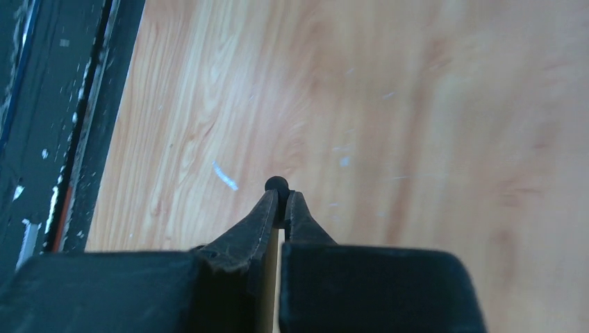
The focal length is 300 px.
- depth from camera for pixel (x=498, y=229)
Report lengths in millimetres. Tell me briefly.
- Around 254 mm.
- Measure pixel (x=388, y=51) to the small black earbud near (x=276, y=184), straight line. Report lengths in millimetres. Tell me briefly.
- Around 185 mm, point to point.
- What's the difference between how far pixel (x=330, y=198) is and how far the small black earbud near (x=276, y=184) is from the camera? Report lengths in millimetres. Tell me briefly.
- by 114 mm
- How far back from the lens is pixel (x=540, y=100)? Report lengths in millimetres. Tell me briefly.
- Around 256 mm.
